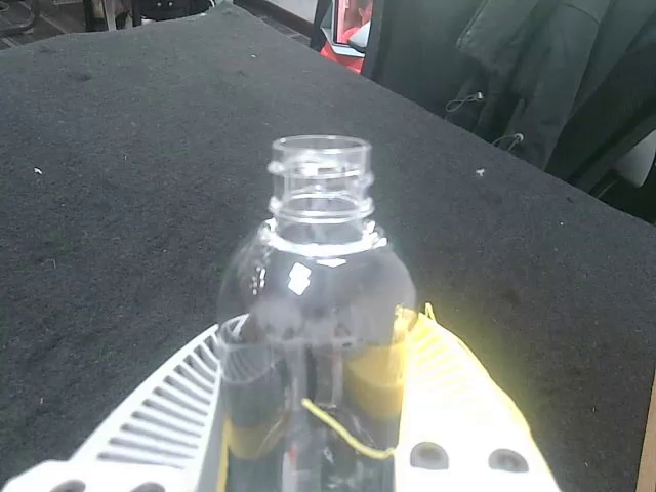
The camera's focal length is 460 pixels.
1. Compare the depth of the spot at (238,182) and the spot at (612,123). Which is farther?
spot at (612,123)
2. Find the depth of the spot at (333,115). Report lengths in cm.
41
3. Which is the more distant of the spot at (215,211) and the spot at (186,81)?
spot at (186,81)
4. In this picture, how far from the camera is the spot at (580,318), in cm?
30
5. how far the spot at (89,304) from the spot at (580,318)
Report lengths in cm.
29
